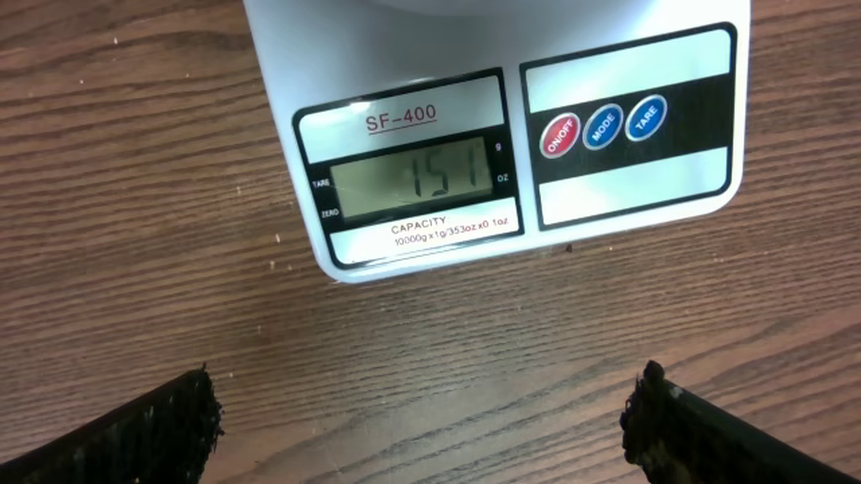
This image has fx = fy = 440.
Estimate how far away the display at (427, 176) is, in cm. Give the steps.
Real span ~ 5.1 cm
Opposite edges: (338, 192), (489, 165)
Span in pixels = sqrt((489 - 338)**2 + (192 - 165)**2) = 153 px
Depth = focal length * real span / span in pixels = 440 * 5.1 / 153 = 14.7 cm
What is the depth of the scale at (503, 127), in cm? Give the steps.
Real span ~ 15.4 cm
Opposite edges: (281, 141), (743, 141)
Span in pixels = 743 - 281 = 462 px
Depth = focal length * real span / span in pixels = 440 * 15.4 / 462 = 14.7 cm
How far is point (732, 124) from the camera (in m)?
0.144
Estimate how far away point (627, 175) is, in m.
0.149
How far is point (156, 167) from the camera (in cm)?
16.2
